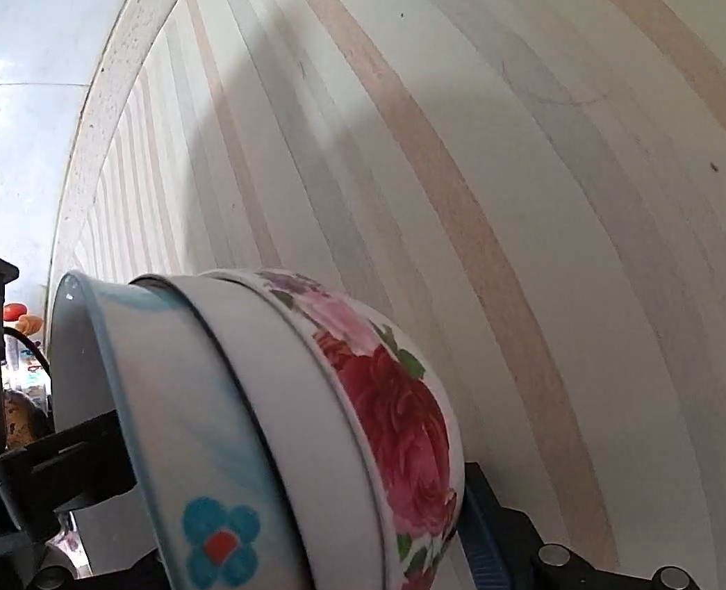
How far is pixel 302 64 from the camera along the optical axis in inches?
6.49

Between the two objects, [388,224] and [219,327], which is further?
[388,224]

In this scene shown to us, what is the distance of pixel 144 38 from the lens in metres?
0.302

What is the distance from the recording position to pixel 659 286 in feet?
0.259

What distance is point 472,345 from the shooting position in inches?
4.45

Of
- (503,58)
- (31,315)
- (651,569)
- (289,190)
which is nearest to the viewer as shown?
(651,569)

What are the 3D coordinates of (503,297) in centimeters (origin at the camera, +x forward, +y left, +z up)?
(10.7, -3.6, 0.0)

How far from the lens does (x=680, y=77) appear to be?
0.233ft

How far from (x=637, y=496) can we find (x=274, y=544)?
8.3 cm

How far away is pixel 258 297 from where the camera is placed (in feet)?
0.273

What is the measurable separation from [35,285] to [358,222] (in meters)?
0.645

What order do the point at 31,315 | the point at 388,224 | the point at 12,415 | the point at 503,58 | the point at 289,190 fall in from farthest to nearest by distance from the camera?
the point at 31,315
the point at 12,415
the point at 289,190
the point at 388,224
the point at 503,58

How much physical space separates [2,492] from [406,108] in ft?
0.505

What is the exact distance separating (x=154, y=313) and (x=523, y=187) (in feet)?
0.293

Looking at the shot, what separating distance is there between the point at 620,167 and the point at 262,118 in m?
0.153

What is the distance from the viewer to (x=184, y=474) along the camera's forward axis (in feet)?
0.177

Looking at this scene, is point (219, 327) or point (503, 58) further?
point (503, 58)

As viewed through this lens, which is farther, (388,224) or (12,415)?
(12,415)

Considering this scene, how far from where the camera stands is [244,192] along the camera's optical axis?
19.3cm

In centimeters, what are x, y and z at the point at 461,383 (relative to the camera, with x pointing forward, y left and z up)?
(11.5, -2.7, -2.4)

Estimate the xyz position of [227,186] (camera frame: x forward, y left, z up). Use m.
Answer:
(0.205, 0.067, 0.056)

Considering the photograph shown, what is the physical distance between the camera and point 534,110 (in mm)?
99

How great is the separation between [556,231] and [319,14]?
139mm
